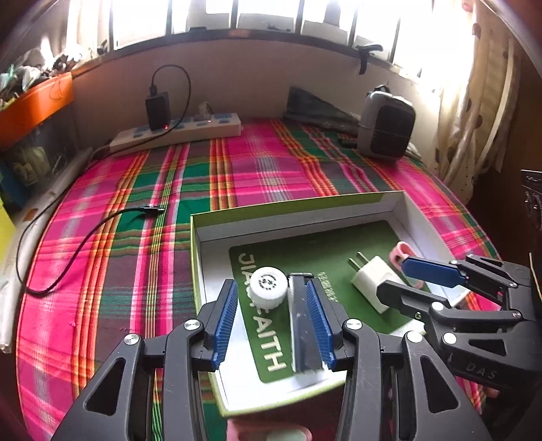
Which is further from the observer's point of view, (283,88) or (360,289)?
(283,88)

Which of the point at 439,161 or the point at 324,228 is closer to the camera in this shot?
the point at 324,228

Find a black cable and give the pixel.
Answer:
[82, 244]

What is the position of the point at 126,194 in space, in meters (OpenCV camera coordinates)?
(-0.189, -0.048, 0.226)

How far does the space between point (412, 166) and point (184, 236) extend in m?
0.47

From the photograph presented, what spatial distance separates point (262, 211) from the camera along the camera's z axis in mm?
182

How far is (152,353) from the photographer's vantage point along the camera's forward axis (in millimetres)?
63

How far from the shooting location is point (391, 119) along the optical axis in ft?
0.95

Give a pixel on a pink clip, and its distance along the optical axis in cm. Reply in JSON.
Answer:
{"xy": [400, 253], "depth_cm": 17.7}

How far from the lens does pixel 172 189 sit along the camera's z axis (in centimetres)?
23.6

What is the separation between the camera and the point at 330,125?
422mm

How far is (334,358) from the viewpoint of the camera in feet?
0.22

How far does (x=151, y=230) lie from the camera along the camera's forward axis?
0.19 meters

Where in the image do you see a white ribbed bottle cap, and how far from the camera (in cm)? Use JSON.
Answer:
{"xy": [269, 287], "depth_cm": 14.4}

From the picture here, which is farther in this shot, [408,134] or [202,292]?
[408,134]

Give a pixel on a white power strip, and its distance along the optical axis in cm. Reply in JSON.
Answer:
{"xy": [176, 131], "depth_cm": 31.2}

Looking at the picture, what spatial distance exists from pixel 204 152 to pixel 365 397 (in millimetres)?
340

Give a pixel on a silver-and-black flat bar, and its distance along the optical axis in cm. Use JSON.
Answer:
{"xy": [303, 336], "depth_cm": 13.0}

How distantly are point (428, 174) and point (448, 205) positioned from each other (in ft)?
0.39

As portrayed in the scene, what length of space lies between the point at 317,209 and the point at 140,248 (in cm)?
17.9

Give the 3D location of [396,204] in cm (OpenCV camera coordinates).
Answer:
(16.1, -3.4, 23.2)

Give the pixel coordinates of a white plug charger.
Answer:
[373, 285]

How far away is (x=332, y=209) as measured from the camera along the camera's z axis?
0.669 ft
